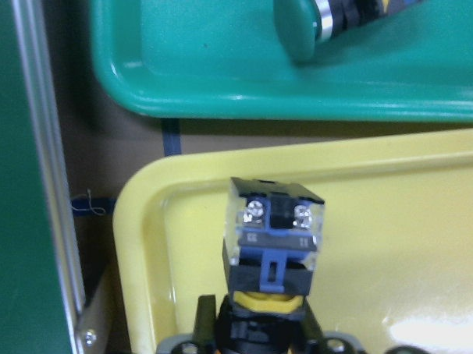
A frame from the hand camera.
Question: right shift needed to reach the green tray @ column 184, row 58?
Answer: no

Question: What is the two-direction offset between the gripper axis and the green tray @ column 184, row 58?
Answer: 3 cm left and 12 cm up.

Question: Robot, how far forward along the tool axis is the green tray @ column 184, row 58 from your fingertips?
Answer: 5 cm forward.

